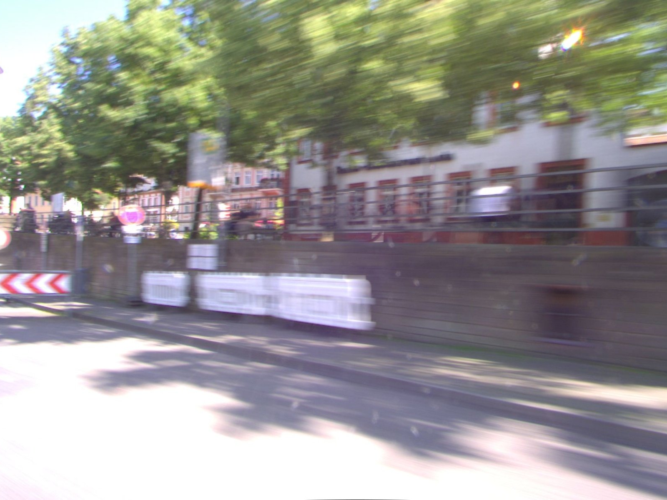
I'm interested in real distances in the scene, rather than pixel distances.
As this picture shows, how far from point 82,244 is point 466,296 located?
1603cm

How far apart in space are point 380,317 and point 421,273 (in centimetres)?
113

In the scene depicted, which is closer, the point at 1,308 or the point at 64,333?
the point at 64,333

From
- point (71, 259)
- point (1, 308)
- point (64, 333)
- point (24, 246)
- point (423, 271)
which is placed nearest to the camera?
point (423, 271)

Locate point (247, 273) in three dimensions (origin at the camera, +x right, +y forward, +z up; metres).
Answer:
(-2.04, 9.90, -0.55)

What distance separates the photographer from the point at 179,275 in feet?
36.6

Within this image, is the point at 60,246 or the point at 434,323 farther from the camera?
the point at 60,246

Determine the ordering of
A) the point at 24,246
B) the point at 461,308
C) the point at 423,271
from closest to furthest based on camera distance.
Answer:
the point at 461,308
the point at 423,271
the point at 24,246

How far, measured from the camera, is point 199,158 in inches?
393

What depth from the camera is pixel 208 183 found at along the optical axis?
33.4ft

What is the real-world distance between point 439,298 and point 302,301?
2.77 m

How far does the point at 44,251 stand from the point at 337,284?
18.7 metres

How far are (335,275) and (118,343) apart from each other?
4196mm

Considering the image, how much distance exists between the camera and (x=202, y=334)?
25.4 ft

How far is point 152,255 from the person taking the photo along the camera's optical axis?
1313 cm

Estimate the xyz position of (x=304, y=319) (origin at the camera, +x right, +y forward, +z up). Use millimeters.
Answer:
(-542, 7934, -1289)

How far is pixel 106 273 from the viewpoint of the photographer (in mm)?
15315

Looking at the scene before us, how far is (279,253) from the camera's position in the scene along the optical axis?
30.2 ft

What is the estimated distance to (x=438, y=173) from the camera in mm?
20534

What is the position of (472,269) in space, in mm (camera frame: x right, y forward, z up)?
(2152, 6235, -297)

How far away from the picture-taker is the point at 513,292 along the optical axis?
583cm

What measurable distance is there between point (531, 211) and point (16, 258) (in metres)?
26.5
